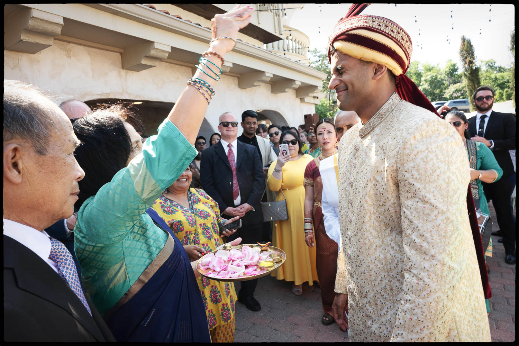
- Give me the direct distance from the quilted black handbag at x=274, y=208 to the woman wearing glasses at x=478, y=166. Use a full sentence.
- The woman wearing glasses at x=478, y=166 lies at a distance from the quilted black handbag at x=274, y=208 of about 1.52 m.
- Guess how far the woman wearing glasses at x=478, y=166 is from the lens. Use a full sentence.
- The woman wearing glasses at x=478, y=166 sits 2.62 m from the camera.
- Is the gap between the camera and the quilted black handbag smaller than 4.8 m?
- Yep.
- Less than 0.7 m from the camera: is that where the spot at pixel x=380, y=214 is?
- Nope.
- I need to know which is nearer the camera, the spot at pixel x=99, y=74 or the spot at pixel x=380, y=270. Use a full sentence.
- Of the two, the spot at pixel x=99, y=74 and the spot at pixel x=380, y=270, the one nearest the camera is the spot at pixel x=380, y=270.
